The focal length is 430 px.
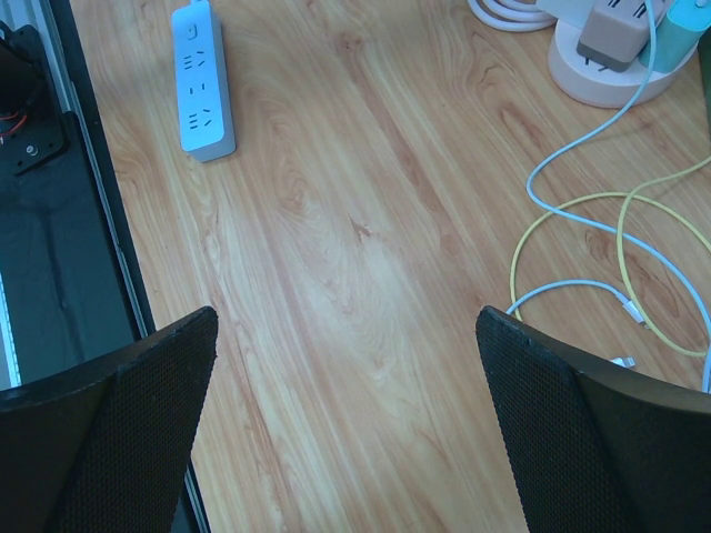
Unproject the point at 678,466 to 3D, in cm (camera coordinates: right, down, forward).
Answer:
(4.6, 2.8, 6.0)

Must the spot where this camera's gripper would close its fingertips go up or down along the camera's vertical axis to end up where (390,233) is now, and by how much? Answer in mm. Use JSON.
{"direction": "up", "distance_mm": 46}

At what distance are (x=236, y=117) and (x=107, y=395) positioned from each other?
0.386m

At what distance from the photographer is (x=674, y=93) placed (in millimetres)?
335

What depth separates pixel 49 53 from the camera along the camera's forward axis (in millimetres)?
506

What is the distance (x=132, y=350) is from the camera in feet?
0.343

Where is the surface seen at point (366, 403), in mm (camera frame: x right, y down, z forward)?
(12, 106, 326)

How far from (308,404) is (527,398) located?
0.249m

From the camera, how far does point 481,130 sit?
363mm

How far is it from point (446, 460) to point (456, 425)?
25 millimetres

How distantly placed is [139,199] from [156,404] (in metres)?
0.372

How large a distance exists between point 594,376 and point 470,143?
0.307 meters

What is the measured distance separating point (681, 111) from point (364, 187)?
25.4cm

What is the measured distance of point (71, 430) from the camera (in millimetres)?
73

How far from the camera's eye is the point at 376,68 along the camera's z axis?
1.322 ft

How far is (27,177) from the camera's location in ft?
1.497

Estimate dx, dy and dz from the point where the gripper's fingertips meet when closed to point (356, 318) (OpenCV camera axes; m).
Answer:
(0.005, 0.023, 0.196)

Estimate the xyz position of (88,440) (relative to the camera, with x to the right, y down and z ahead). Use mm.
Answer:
(-48, 32, 77)

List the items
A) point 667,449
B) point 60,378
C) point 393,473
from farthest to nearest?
point 393,473 > point 60,378 > point 667,449

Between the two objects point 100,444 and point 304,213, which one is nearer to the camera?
point 100,444

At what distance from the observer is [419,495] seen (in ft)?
0.989

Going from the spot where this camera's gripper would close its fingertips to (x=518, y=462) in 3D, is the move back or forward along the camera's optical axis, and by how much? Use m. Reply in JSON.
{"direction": "back", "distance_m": 0.032}

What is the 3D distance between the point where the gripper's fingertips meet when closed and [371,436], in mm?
202

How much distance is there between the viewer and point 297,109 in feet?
1.346

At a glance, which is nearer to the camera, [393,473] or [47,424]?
[47,424]

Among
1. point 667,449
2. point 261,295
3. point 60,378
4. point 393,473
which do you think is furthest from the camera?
point 261,295

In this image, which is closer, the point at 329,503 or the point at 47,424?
the point at 47,424
